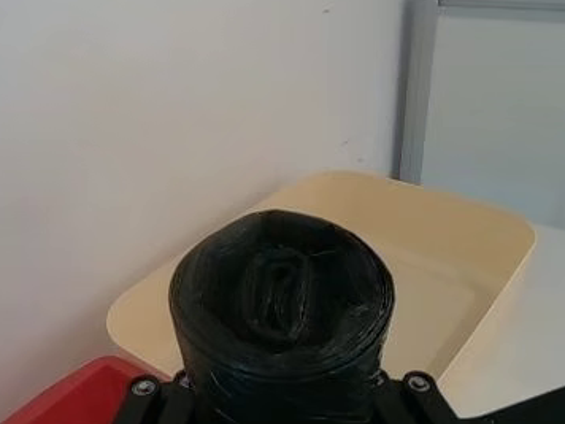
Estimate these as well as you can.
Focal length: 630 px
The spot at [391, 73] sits 89.6cm from the camera.
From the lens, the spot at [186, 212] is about 58.0cm away.
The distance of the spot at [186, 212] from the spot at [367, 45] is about 36.6cm.
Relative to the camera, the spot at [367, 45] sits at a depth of 80.9cm.
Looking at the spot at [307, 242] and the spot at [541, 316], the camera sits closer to the spot at [307, 242].
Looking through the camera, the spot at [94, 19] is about 44.4cm away.
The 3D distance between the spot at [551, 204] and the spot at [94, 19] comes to 67.7cm.
